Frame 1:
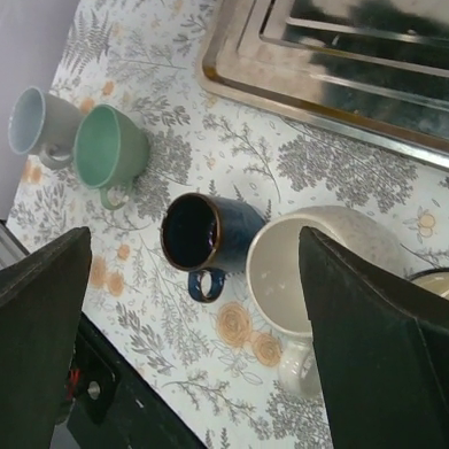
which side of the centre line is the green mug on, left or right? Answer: Left
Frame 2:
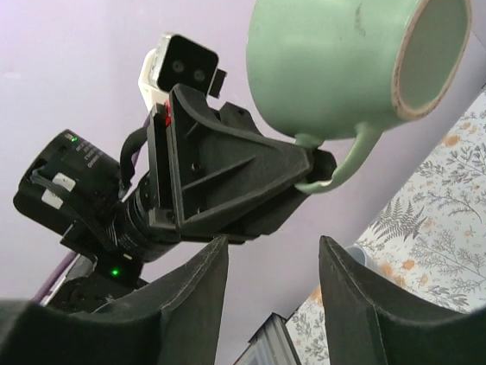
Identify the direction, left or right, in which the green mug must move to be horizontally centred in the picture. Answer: Left
